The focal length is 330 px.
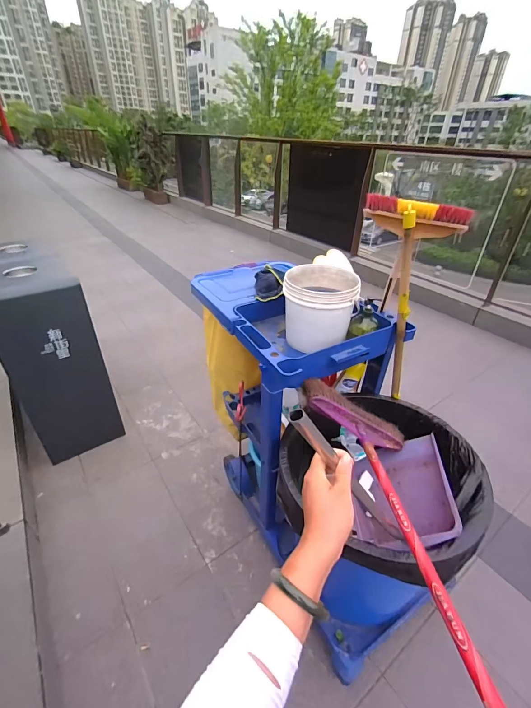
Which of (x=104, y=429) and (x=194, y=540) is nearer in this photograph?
(x=194, y=540)

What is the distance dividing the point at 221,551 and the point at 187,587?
173 mm

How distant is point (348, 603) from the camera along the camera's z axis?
1059mm

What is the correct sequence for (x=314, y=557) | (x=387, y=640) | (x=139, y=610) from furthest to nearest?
1. (x=139, y=610)
2. (x=387, y=640)
3. (x=314, y=557)

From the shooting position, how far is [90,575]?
4.207 feet

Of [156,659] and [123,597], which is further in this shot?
[123,597]

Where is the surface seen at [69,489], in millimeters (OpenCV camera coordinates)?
(-923, 636, 1550)

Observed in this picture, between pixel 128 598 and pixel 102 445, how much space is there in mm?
761

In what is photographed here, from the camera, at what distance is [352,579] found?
108.9 centimetres

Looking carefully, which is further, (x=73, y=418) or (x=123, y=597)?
(x=73, y=418)

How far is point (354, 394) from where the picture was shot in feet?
3.882

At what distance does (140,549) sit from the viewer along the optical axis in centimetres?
137.9

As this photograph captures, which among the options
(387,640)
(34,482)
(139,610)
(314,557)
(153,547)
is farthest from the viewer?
(34,482)

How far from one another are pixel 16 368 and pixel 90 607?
95.3cm

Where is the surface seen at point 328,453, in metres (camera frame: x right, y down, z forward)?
(0.080, 0.127, 0.420)

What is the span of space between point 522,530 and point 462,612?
46.5 centimetres

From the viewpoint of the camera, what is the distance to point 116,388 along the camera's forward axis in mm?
2122

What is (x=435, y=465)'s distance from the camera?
2.830 feet

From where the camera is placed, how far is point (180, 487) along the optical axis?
1583 millimetres

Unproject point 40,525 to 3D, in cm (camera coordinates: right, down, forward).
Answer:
(-94.8, 72.5, 139.1)

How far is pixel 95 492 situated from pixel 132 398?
59.9 centimetres

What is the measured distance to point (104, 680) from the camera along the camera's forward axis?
3.351 feet

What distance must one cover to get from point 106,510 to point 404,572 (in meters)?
1.302
